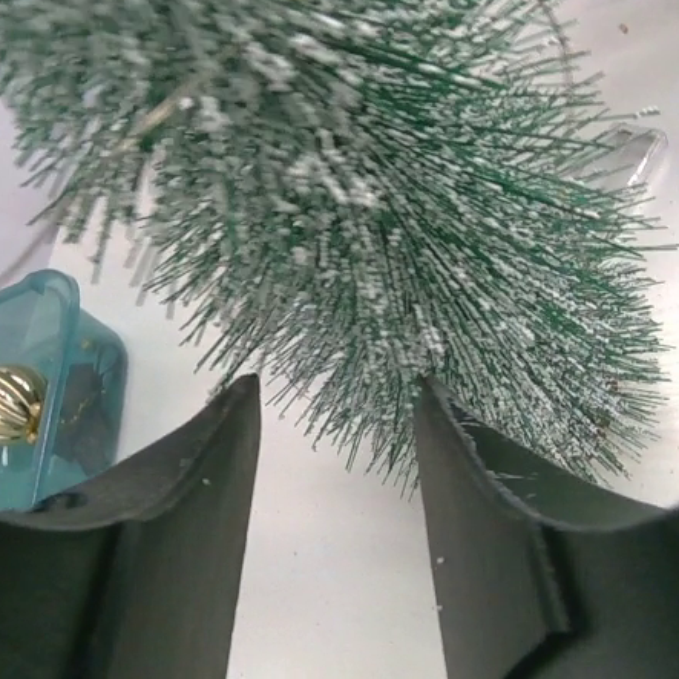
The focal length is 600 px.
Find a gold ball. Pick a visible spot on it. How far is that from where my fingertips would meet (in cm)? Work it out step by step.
Where the fingertips would meet: pixel (336, 387), depth ≈ 14.9 cm
Gold ball: pixel (3, 399), depth ≈ 53.6 cm
Ahead = object depth - fingertip depth = 53.6 - 14.9 = 38.7 cm
Right of the fingertips ≈ -30.5 cm
Down from the fingertips ≈ 5.7 cm
Straight-line distance = sqrt(ahead^2 + right^2 + down^2) = sqrt(38.7^2 + (-30.5)^2 + 5.7^2) = 49.6 cm
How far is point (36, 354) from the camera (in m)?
0.609
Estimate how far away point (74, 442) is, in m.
0.472
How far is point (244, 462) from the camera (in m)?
0.125
